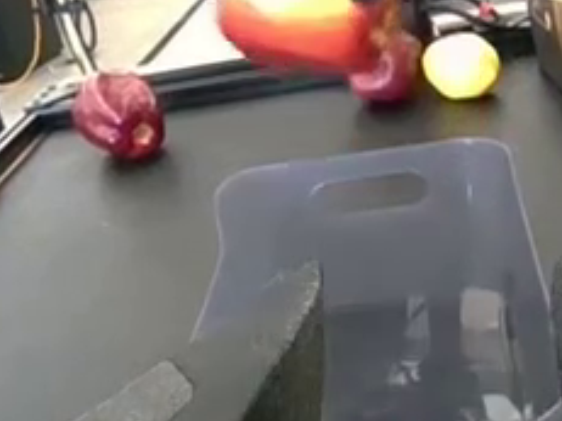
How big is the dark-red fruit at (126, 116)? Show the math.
True size ≈ 7.4 cm
Opposite edges: (74, 116), (161, 116)
Apparent size = 161 − 74 = 87 px
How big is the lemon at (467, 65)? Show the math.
True size ≈ 6.5 cm
Opposite edges: (422, 65), (499, 65)
Apparent size = 499 − 422 = 77 px
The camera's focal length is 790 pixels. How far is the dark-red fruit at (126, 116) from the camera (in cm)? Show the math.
Distance from the camera = focal length × true size ÷ apparent size = 790 × 7.4 ÷ 87 = 67.2 cm
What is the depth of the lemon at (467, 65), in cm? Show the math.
Distance from the camera = focal length × true size ÷ apparent size = 790 × 6.5 ÷ 77 = 66.7 cm
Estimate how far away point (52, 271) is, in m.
0.507
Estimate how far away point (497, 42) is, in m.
0.761
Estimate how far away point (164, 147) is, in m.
0.679
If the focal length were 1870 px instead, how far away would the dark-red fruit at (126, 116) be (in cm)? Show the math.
Distance from the camera = focal length × true size ÷ apparent size = 1870 × 7.4 ÷ 87 = 159.1 cm
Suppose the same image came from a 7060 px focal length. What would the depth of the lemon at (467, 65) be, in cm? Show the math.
Distance from the camera = focal length × true size ÷ apparent size = 7060 × 6.5 ÷ 77 = 596.0 cm
